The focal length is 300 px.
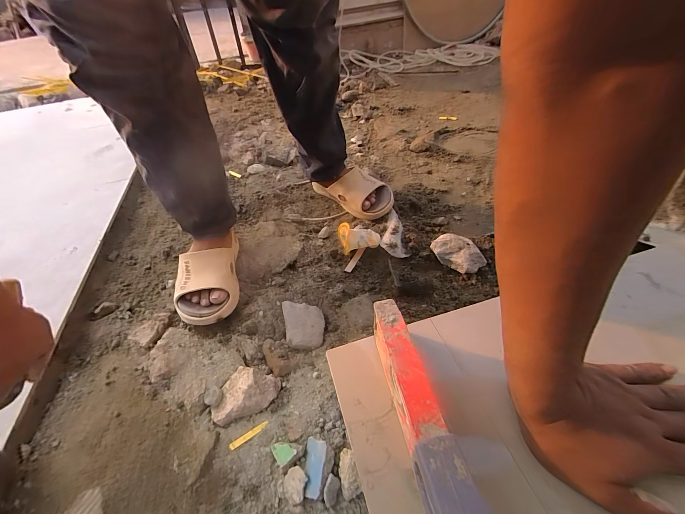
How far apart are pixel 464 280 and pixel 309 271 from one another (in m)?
0.313

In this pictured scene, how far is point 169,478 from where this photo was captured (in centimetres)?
38.2

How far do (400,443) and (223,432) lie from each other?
282 millimetres

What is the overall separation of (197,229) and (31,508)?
40.9 centimetres

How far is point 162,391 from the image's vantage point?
463mm

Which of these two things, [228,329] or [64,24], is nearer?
[64,24]

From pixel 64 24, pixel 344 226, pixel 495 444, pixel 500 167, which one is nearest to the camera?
pixel 500 167

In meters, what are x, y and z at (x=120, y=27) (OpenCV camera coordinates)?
(-0.254, -0.263, 0.344)

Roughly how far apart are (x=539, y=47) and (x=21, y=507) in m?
0.626

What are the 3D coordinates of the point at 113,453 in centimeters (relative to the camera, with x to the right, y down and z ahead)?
(-30.0, 25.7, 39.4)

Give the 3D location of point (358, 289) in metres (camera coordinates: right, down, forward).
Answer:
(0.031, 0.063, 0.586)

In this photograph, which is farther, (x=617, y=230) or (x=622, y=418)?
(x=622, y=418)

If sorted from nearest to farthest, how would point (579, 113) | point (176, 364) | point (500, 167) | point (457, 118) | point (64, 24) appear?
point (579, 113), point (500, 167), point (64, 24), point (176, 364), point (457, 118)

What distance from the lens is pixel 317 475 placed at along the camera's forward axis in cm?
35.3

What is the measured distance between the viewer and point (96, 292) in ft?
1.969

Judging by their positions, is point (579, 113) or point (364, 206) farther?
point (364, 206)

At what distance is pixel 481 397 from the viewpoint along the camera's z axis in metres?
0.275

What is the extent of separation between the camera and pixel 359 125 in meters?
1.108

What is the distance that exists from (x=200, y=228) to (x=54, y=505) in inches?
16.02

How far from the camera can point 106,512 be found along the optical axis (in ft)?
1.158

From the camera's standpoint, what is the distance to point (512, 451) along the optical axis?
0.246 metres

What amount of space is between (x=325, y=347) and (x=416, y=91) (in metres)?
1.214

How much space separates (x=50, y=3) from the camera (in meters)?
0.314
